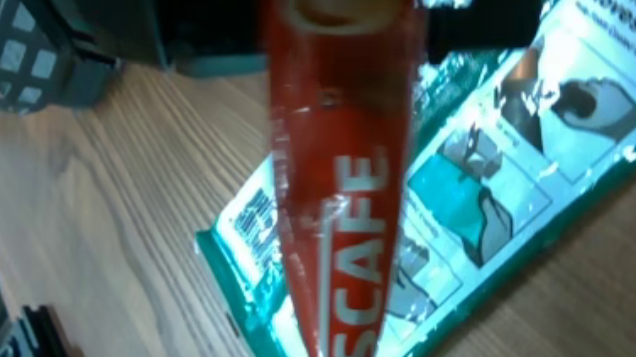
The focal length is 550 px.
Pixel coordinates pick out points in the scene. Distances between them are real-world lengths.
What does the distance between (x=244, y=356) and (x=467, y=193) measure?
0.165m

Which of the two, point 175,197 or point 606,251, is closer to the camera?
point 606,251

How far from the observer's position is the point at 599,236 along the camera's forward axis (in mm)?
196

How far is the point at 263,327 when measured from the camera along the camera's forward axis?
28.5cm

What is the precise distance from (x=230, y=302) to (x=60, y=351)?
0.740 feet

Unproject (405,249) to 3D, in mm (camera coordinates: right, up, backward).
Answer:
(37, -30, -232)

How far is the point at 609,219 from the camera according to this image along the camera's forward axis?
19.4cm

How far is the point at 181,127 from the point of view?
1.244 ft

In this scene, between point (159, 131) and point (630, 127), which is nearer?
point (630, 127)

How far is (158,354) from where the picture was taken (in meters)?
0.360

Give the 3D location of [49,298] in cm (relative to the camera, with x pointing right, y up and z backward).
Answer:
(-22.9, -10.3, -47.2)

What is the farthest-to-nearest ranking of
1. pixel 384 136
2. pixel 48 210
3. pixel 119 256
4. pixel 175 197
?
pixel 48 210 > pixel 119 256 > pixel 175 197 > pixel 384 136

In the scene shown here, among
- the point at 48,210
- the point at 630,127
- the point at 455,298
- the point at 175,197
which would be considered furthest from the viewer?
the point at 48,210

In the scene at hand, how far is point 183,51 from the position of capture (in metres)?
0.097

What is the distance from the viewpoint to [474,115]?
0.220 m

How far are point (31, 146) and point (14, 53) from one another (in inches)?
6.43

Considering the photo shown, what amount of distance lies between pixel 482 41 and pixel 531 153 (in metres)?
0.097

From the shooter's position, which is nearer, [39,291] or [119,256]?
[119,256]

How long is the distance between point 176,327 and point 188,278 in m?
0.033

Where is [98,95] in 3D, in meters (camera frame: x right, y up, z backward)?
(-0.181, 0.068, -0.464)

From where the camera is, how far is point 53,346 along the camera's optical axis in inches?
17.41

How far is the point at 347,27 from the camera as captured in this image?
6.6cm

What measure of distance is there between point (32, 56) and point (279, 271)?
0.879 feet
